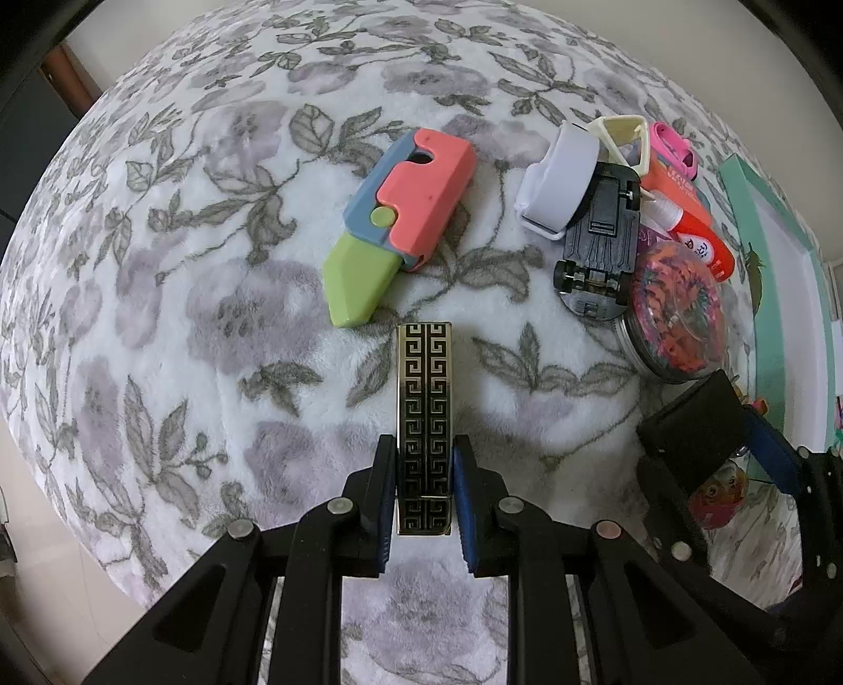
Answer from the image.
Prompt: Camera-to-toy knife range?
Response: 123 mm

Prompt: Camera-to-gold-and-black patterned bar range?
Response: 117 mm

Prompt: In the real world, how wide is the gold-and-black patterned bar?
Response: 20 mm

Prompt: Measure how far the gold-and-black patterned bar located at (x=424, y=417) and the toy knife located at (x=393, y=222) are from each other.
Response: 78 mm

